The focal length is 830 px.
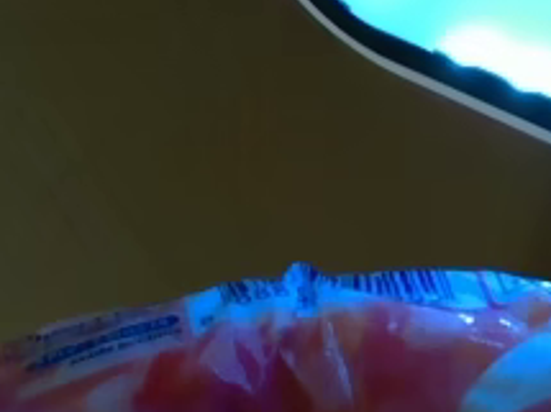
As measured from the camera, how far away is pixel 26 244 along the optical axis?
0.797 ft

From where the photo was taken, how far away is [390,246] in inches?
13.40

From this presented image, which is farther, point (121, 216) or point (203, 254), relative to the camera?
point (203, 254)

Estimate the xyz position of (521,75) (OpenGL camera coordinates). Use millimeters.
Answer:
(32, 17, -106)

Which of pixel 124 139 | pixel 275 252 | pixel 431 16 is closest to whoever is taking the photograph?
pixel 431 16

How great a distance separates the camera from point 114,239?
0.260 m

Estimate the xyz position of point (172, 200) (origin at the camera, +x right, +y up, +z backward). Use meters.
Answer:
(-0.032, 0.001, -0.263)

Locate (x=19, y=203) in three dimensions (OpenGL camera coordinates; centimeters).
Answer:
(-7.0, 0.1, -23.2)

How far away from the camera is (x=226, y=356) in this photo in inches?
2.79

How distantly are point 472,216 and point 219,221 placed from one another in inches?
5.10

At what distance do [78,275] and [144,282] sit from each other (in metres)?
0.025

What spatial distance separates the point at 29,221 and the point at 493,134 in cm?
17.9

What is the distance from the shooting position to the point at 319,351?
0.070 metres

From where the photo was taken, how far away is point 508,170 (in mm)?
345

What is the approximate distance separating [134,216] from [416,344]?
0.198m

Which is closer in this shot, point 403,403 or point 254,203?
point 403,403

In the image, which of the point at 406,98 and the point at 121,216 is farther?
the point at 406,98

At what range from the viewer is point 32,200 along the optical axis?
9.22 inches

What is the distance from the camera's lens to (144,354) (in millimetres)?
71

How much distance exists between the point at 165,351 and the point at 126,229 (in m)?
0.192

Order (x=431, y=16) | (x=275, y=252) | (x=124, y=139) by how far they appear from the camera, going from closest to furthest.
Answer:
(x=431, y=16), (x=124, y=139), (x=275, y=252)

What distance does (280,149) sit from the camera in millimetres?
269
